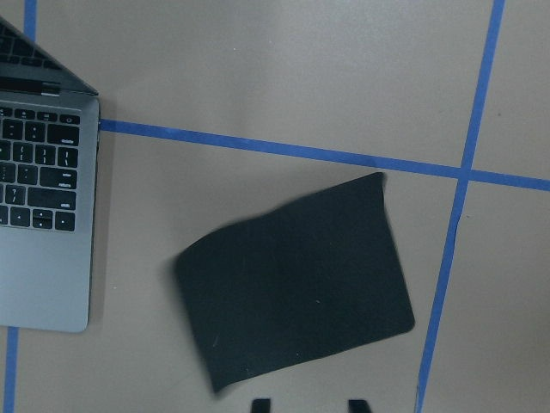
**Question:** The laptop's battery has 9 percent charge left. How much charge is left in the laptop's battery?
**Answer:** The laptop's battery has 9 percent charge left.

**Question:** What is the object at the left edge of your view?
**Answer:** It is a partly visible open laptop with a grey body and black keys.

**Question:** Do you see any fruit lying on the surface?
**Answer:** No, there isn't any.

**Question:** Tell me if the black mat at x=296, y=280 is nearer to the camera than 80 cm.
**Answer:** Yep

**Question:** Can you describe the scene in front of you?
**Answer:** I'm looking down at a greyish-beige surface marked with crossing blue lines. A dark, flat, four-sided piece that looks like a mat lies near the middle, and part of an open grey laptop with black keys is at the left. Two small dark tips, probably my gripper's, poke in at the bottom edge.

